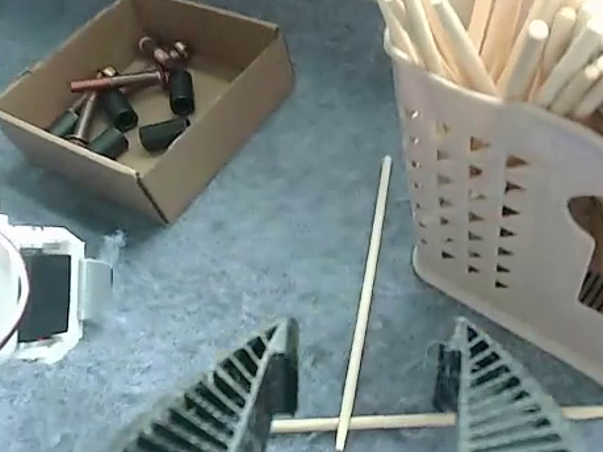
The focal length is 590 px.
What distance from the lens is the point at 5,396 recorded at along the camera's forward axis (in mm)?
340

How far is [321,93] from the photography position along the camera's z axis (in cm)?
44.2

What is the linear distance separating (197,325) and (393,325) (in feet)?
0.366

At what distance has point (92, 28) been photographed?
47.2 cm

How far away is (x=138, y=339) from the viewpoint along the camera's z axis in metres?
0.345

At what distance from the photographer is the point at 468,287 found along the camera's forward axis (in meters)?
0.308

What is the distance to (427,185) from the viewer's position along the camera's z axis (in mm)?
263

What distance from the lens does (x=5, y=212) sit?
0.429 meters

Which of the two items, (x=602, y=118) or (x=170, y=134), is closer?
(x=602, y=118)

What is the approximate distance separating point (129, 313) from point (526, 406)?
0.297 m

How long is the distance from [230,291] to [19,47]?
0.360 metres

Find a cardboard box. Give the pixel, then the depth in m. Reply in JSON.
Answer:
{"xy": [209, 120], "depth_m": 0.382}

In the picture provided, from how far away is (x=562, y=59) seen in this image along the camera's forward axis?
0.163 metres

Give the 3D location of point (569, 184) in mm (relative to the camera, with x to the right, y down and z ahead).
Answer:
(91, -14, 197)

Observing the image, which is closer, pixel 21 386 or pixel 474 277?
pixel 474 277

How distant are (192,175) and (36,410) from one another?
0.531 feet

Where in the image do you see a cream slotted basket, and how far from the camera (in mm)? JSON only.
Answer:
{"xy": [491, 225], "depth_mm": 251}

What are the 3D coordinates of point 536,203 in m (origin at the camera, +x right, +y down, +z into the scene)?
(0.088, -0.009, 0.218)

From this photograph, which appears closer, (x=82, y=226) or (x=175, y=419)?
(x=175, y=419)
